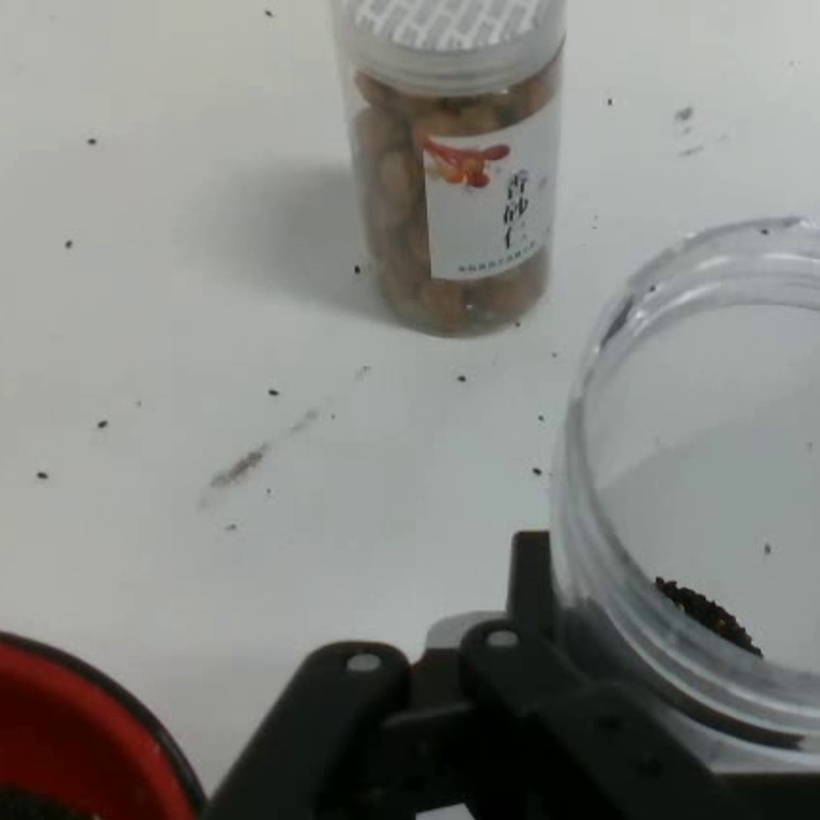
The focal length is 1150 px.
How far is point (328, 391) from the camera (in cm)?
37.7
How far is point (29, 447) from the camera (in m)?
0.363
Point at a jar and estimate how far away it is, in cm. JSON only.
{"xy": [451, 81], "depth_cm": 29.8}
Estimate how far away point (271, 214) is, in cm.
41.6
